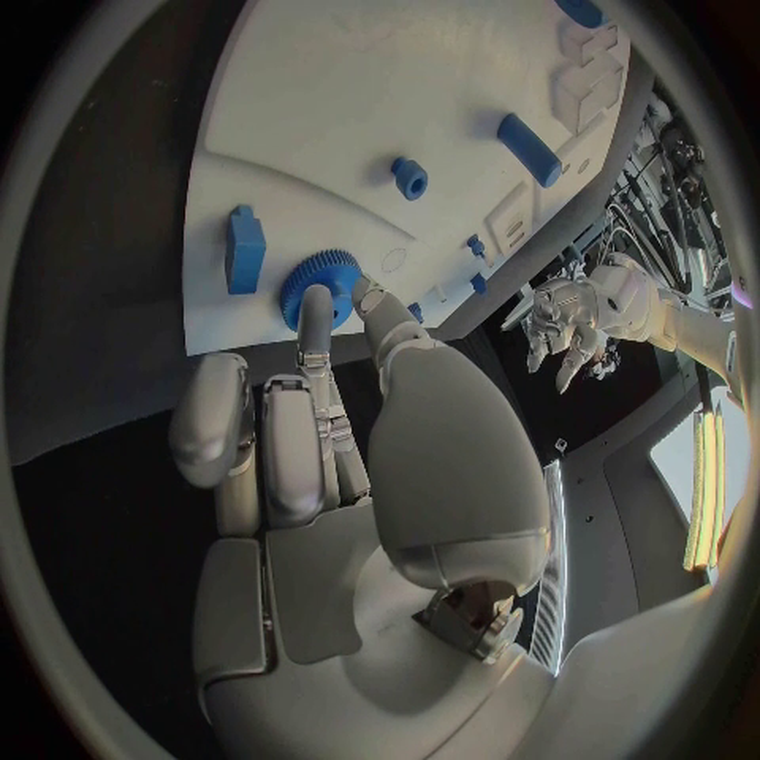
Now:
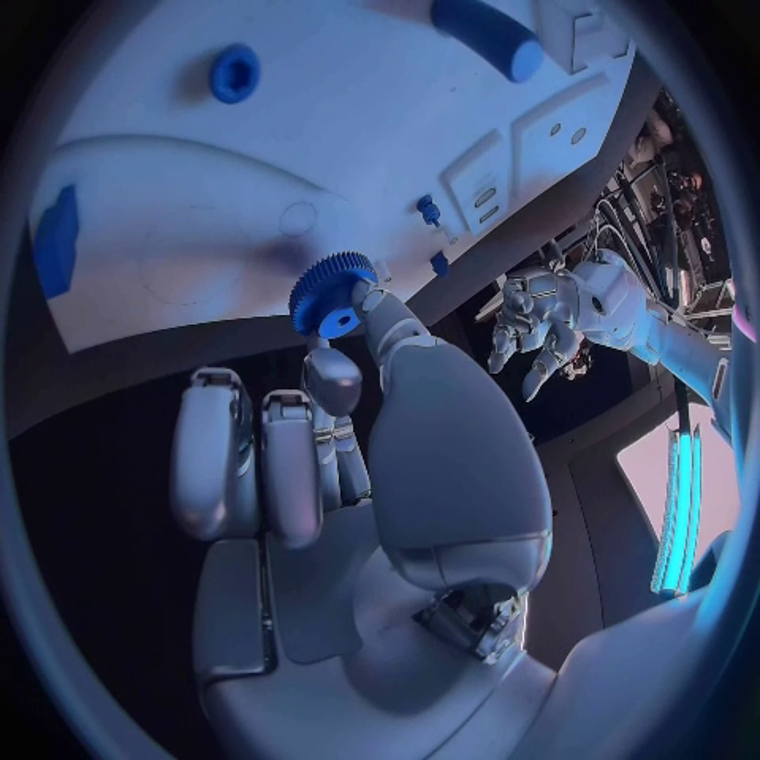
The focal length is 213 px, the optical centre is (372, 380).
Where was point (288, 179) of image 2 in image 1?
[396, 233]
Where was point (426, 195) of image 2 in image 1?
[474, 234]
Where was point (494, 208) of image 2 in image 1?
[521, 234]
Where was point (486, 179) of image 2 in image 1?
[516, 216]
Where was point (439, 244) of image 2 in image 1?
[478, 268]
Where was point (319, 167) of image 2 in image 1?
[421, 228]
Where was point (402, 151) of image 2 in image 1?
[464, 209]
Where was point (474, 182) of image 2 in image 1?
[507, 220]
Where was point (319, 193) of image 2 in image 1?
[410, 242]
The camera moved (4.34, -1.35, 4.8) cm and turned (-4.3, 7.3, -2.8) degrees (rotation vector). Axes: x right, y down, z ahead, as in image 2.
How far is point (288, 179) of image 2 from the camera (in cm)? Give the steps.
Match in image 1: (396, 233)
Lens distortion: too large to triangulate
Depth by eye ≈ 8.0 cm
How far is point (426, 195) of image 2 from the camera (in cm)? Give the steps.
Match in image 1: (474, 234)
Lens distortion: too large to triangulate
Depth by eye ≈ 13.7 cm
